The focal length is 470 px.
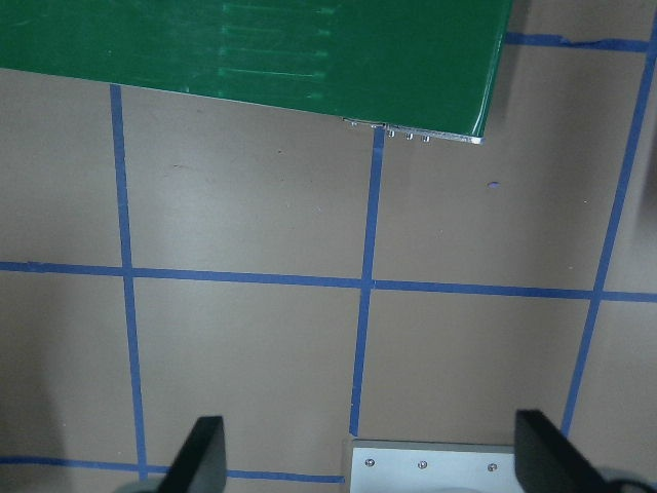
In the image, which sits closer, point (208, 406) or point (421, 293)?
point (421, 293)

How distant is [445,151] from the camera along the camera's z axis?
17.57 inches

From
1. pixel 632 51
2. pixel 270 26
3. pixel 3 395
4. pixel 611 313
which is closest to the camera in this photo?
pixel 270 26

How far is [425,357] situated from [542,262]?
0.512 feet

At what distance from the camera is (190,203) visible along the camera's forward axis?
463mm

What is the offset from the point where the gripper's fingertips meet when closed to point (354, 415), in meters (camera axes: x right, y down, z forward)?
(0.012, 0.133, 0.373)

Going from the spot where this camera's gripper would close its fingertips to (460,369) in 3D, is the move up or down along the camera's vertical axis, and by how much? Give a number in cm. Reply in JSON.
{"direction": "down", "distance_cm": 7.6}

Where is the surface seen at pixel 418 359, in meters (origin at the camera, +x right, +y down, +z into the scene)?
(0.090, 0.126, 0.511)

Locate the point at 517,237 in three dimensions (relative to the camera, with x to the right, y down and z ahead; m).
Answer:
(0.181, -0.006, 0.470)

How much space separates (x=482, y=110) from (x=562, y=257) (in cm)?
19.8

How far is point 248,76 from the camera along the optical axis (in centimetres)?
36.0

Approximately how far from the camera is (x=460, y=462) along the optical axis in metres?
0.539

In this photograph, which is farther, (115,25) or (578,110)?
(578,110)

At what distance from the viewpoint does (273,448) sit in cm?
54.6

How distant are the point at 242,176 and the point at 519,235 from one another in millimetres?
278

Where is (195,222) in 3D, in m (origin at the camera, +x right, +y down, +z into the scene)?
(-0.137, -0.021, 0.468)

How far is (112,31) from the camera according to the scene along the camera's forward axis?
1.158ft

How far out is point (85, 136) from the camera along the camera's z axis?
44.5 cm

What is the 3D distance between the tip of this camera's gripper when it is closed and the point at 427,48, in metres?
0.288

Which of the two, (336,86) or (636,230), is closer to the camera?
(336,86)

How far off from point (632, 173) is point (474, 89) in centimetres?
20.6

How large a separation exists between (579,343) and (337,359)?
0.848 ft

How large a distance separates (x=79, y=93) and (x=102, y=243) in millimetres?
144

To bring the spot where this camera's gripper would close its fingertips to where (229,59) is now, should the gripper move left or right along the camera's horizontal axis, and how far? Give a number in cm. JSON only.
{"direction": "left", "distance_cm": 9.0}

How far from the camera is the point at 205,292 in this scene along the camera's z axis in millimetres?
490

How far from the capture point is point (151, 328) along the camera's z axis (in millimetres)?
502

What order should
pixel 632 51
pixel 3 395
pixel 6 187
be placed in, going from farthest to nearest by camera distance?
pixel 3 395, pixel 6 187, pixel 632 51
